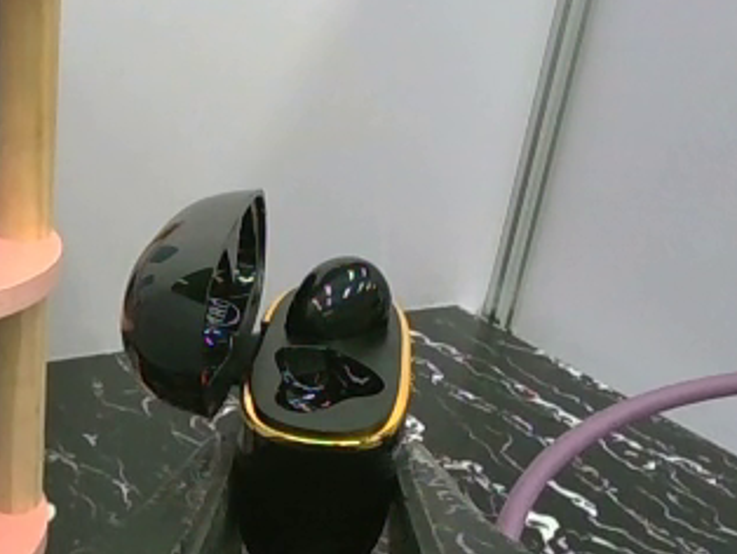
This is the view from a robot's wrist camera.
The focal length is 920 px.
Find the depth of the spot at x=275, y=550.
Depth: 0.129 metres.

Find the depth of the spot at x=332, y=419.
Depth: 0.122 metres.

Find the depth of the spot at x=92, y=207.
Depth: 0.742 metres.

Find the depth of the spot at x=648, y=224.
Depth: 0.949 metres.

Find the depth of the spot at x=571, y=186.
Depth: 1.022 metres.

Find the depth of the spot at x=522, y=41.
Depth: 0.985 metres.

